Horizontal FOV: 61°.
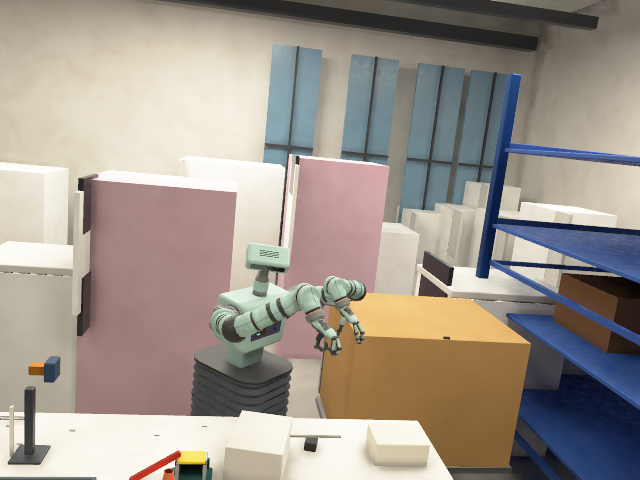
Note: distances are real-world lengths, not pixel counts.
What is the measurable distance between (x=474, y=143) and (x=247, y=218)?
300.2 centimetres

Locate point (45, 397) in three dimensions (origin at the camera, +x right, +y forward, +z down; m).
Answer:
(-1.721, 3.375, 0.988)

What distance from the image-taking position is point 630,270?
2415mm

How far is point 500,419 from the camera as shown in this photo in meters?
2.604

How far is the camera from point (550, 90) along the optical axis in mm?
6344

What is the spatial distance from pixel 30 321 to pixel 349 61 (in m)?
4.557

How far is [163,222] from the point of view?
10.586 feet

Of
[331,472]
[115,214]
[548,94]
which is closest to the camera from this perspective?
[331,472]

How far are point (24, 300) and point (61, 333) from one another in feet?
0.957

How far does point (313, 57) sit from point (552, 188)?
3102mm

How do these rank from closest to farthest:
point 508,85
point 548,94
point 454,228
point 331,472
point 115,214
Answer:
point 331,472
point 115,214
point 508,85
point 454,228
point 548,94

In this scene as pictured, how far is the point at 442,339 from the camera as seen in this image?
247.8cm

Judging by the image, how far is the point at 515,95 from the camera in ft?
11.307

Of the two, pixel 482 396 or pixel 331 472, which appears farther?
pixel 482 396

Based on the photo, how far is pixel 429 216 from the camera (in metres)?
6.271

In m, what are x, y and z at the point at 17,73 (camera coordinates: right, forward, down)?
(-3.308, 5.885, -1.821)

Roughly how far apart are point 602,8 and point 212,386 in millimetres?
5520

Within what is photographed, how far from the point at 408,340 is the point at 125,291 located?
5.884ft

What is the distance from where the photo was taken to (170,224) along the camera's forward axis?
323.5 centimetres

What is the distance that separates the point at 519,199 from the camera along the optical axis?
6857mm

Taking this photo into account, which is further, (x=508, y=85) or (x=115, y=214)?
(x=508, y=85)

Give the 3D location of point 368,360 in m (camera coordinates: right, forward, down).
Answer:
(0.220, 2.445, 0.547)

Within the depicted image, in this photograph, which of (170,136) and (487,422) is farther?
(170,136)
